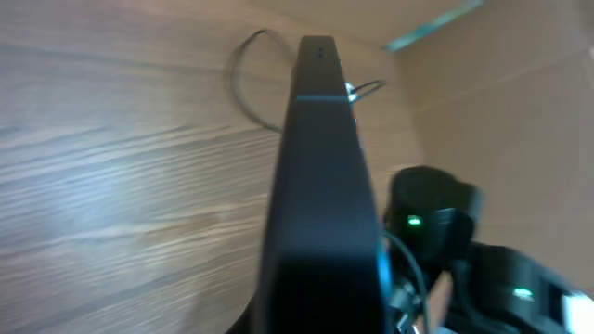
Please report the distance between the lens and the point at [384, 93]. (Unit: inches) 35 in.
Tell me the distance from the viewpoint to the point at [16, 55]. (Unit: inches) 12 in.
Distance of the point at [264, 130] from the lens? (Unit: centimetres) 53 cm.
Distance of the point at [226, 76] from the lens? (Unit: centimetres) 50 cm.
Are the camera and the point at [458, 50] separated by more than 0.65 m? Yep.
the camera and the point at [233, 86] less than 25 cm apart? Nope.
